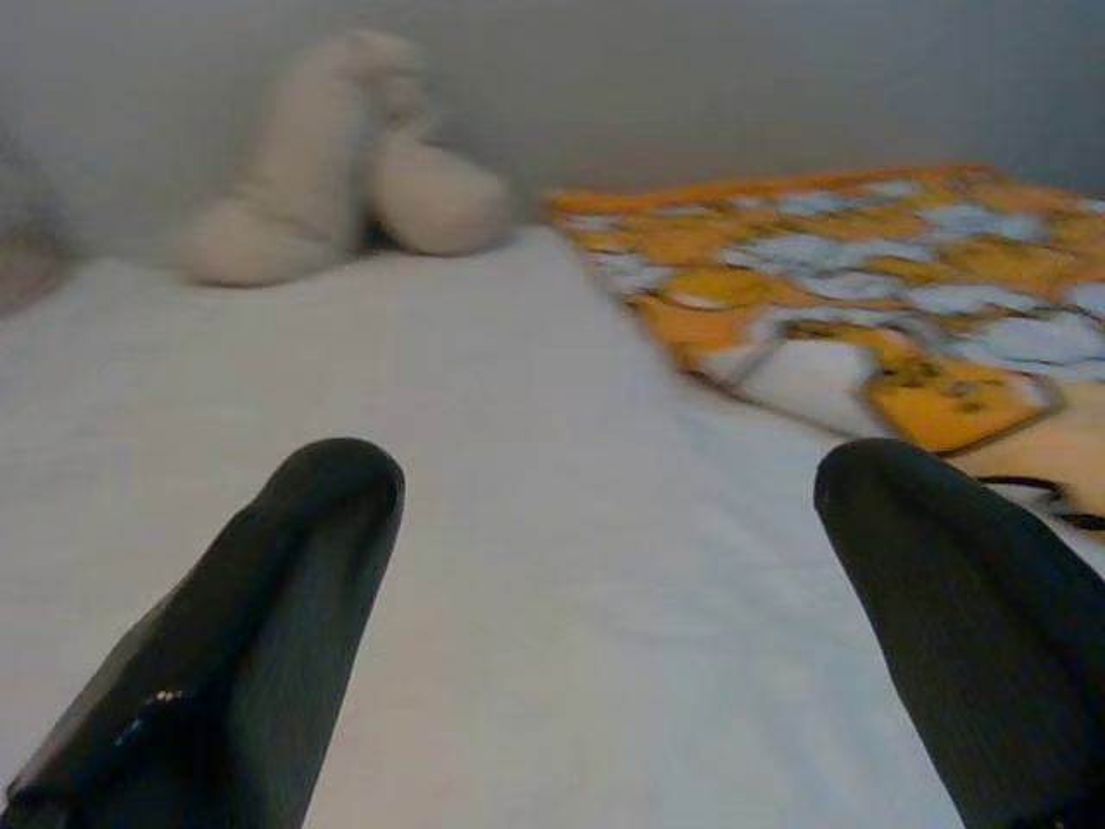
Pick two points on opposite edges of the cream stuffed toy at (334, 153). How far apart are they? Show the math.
Actual size: about 26.7 cm
Endpoints: (318, 48), (351, 257)
Size in pixels = sqrt((351 - 318)^2 + (257 - 48)^2) = 212 px
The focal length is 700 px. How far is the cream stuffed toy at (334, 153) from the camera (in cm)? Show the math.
Distance from the camera = focal length * actual size / size in pixels = 700 * 26.7 / 212 = 88.2 cm
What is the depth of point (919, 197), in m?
1.014
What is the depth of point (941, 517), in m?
0.077
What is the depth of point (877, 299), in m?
0.690
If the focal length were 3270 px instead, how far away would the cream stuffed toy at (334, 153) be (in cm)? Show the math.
Distance from the camera = focal length * actual size / size in pixels = 3270 * 26.7 / 212 = 411.8 cm
